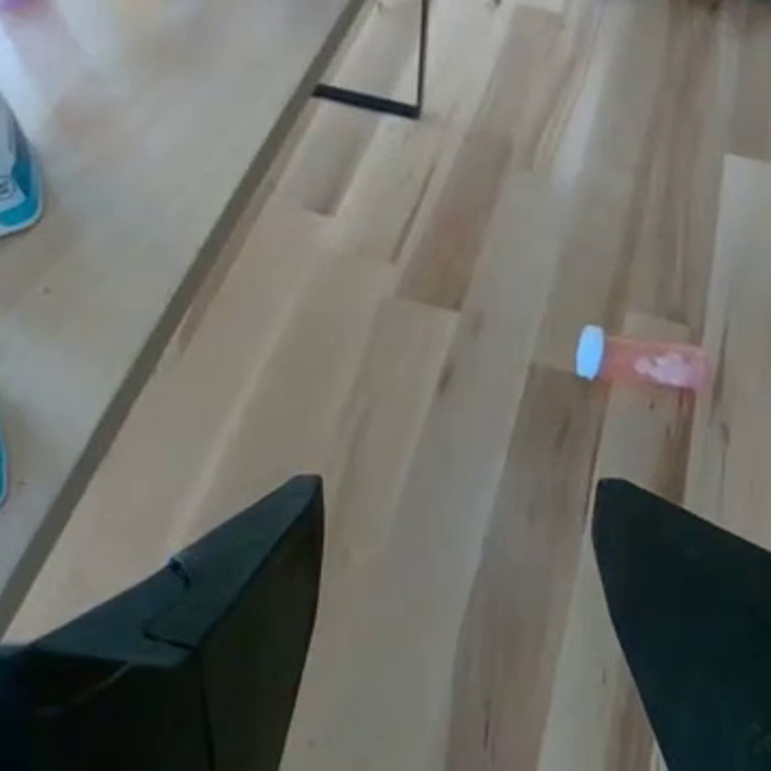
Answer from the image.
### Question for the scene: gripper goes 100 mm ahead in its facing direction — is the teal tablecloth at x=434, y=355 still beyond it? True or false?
Not in the image.

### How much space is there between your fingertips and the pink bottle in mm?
293 mm.

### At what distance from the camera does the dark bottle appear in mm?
No dark bottle in this image.

